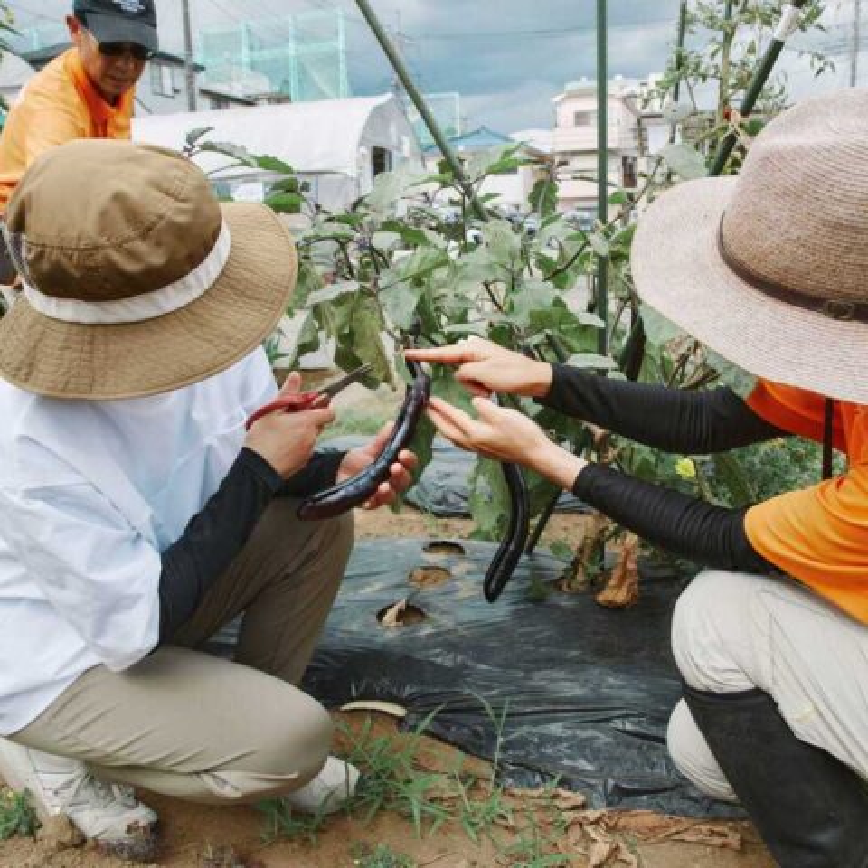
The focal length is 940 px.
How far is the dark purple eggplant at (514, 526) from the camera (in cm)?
178.3
